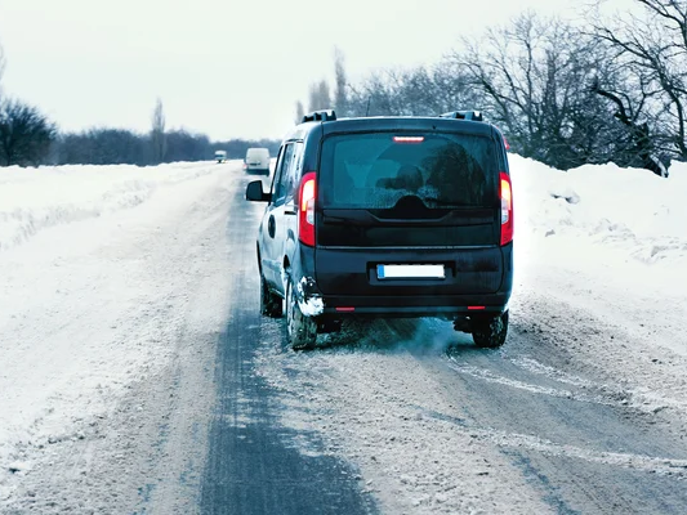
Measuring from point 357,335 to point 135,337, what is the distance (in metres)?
1.94

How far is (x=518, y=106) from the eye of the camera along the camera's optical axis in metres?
31.5

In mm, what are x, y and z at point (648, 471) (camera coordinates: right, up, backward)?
(1483, -1042, -3980)

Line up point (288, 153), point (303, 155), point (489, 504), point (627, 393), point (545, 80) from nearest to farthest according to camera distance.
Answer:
point (489, 504) → point (627, 393) → point (303, 155) → point (288, 153) → point (545, 80)

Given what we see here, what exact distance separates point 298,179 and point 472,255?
1505 millimetres

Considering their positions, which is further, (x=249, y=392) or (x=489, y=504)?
(x=249, y=392)

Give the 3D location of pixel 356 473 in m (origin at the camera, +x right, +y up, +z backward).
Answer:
(0.06, -1.04, -3.97)

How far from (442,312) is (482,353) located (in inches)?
22.4

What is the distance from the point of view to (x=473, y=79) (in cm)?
3253

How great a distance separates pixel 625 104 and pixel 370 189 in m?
16.6

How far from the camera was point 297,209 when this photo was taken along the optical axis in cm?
654

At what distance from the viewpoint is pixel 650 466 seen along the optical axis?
405 cm

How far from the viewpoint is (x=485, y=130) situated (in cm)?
651

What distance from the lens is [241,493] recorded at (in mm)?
3763

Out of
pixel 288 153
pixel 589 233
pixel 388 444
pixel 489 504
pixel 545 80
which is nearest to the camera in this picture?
pixel 489 504

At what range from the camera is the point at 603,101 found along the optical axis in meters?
22.3

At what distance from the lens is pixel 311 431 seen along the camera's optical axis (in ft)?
15.2

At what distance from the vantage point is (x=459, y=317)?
6595 mm

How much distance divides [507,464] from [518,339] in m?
3.17

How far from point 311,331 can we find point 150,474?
8.95ft

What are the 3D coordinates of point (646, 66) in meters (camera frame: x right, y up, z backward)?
(7.10, 4.49, -19.22)

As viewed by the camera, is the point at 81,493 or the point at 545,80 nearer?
the point at 81,493

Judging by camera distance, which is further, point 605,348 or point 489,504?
point 605,348
